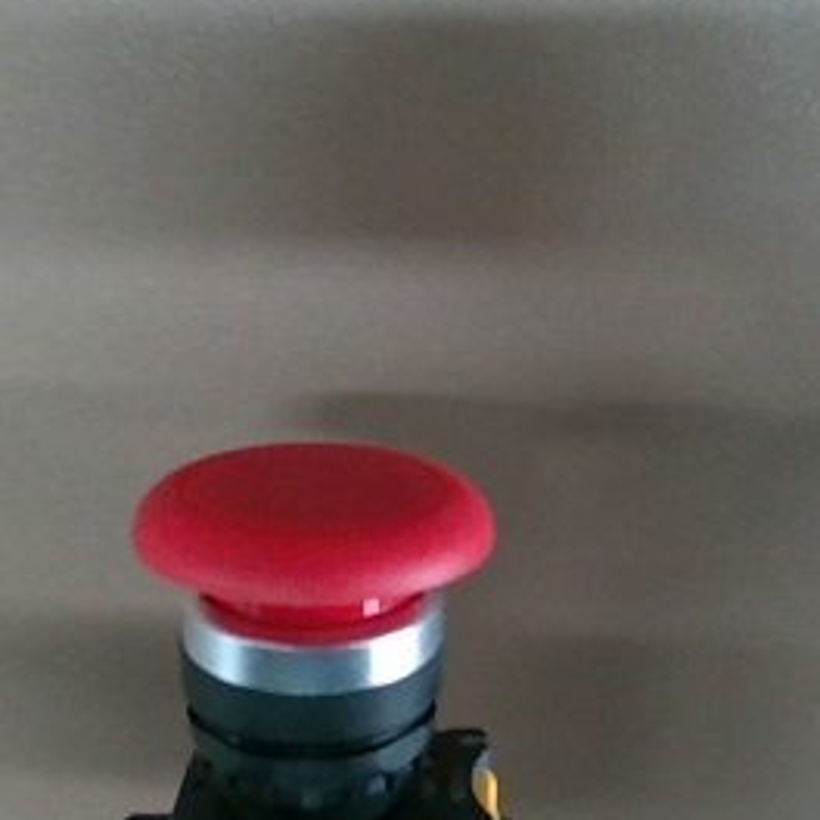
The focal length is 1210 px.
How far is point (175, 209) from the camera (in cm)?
16.8
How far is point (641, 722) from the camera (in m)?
0.188
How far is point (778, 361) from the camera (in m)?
0.167
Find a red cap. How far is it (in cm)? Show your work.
Pixel: (305, 535)
Endpoints: (135, 535), (492, 535)
Apparent size = 492 - 135 = 357 px
Real size: about 3.7 cm
Distance from the camera = focal length * real size / apparent size = 1210 * 3.7 / 357 = 12.5 cm
